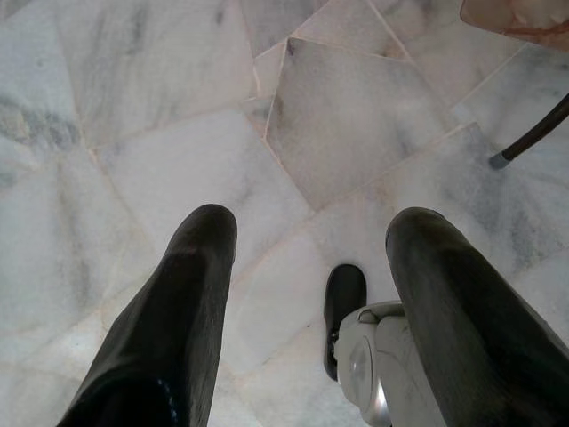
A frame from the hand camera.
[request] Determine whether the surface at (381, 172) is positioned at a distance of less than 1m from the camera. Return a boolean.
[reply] true
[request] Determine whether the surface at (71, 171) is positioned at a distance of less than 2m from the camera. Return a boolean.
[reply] true
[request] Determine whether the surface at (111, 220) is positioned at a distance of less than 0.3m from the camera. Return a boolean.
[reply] false
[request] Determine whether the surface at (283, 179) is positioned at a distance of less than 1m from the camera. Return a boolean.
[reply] true
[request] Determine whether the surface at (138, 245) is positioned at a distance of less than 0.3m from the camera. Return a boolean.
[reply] false
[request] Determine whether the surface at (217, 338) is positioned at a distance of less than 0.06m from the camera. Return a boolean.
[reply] false
